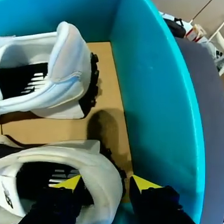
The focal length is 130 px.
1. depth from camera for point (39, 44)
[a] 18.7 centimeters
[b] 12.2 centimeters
b
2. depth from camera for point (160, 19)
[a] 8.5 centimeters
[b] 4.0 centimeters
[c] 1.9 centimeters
a
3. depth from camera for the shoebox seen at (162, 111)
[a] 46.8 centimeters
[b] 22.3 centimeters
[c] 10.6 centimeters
c
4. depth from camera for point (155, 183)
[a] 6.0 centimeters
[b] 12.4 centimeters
b
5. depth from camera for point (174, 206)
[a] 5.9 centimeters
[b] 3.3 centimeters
a
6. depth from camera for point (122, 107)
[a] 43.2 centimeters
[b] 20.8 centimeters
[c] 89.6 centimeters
b
